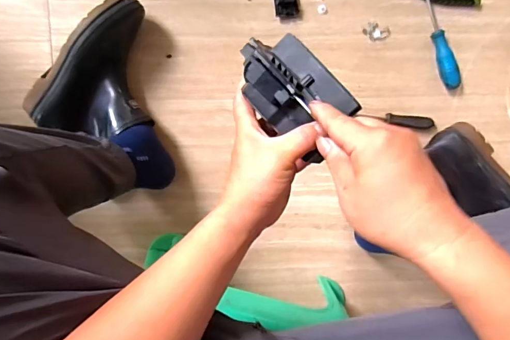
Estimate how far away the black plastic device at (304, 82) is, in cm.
36.3
